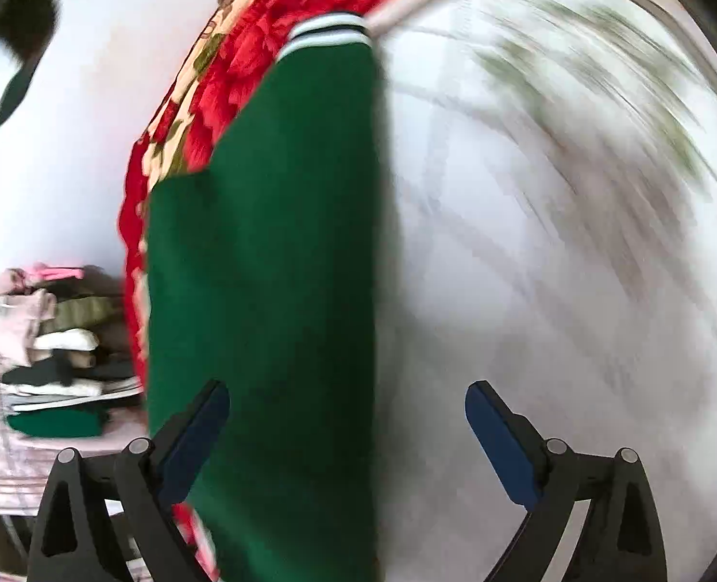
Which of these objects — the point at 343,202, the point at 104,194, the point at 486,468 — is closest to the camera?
the point at 486,468

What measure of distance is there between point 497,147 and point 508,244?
44 mm

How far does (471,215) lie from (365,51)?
0.144 m

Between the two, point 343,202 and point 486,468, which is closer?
point 486,468

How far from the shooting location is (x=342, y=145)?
6.01 inches

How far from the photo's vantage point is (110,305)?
125.3cm

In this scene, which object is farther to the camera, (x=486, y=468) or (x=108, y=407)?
(x=108, y=407)

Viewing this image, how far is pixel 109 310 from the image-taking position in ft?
4.056

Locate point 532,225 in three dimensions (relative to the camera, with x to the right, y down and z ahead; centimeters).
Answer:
(6.9, -2.6, 10.1)

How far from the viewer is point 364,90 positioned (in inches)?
6.11

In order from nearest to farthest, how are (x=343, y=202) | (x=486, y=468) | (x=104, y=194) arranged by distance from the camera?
1. (x=486, y=468)
2. (x=343, y=202)
3. (x=104, y=194)

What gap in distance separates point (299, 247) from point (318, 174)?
0.136ft

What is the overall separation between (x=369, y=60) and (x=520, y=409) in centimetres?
21.8

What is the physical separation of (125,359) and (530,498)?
5.874 feet

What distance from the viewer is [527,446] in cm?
6.1

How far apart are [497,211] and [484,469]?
0.376 feet

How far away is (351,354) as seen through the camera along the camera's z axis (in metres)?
0.153

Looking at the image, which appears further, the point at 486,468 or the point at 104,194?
the point at 104,194

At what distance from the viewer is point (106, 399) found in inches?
42.04

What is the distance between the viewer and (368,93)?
0.511 feet

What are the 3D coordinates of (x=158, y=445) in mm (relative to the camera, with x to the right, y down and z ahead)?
(-54, 42, 58)

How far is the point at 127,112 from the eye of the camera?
0.683 m

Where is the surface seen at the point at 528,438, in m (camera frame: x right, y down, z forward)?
(0.047, 0.039, 0.063)
